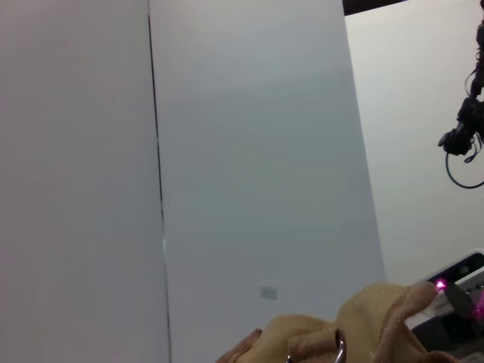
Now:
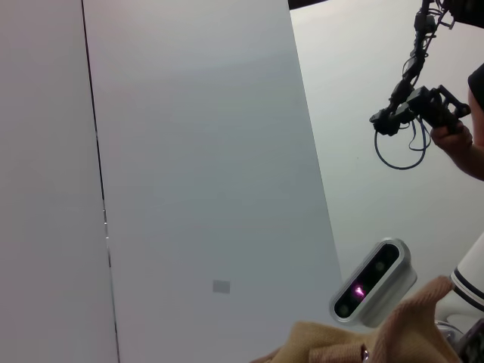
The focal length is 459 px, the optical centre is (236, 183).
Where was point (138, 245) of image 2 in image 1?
[192, 249]
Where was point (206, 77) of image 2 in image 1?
[261, 90]
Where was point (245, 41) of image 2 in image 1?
[301, 56]
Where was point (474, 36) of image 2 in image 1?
out of view
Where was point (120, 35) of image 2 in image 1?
[182, 50]
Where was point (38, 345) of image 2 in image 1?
[102, 339]
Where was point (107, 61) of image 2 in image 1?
[169, 74]
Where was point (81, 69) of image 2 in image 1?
[145, 82]
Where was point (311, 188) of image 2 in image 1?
[362, 202]
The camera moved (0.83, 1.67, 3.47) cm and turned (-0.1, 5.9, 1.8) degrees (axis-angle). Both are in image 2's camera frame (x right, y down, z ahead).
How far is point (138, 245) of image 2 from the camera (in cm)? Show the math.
Match in image 1: (192, 249)
Lens distortion: small
Without the rotation = (192, 249) rotated by (0.1, -5.9, -1.8) degrees = (146, 251)
Parallax in x = 146 − 138 = 8 px, too small to triangulate
Depth ≈ 86.3 cm
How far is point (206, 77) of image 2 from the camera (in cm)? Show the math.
Match in image 1: (261, 90)
Lens distortion: small
Without the rotation = (261, 90) rotated by (0.1, -5.9, -1.8) degrees = (211, 89)
Parallax in y = 89 − 77 = 12 px
Pixels from centre = 89 − 183 = -94 px
Depth = (focal length × move down − pixels from centre × move ahead) ÷ parallax = (459 × 1.67 − (-94) × 3.47) ÷ 12 = (766.53 − (-326.18)) ÷ 12 = 1092.71 ÷ 12 = 91.1 cm
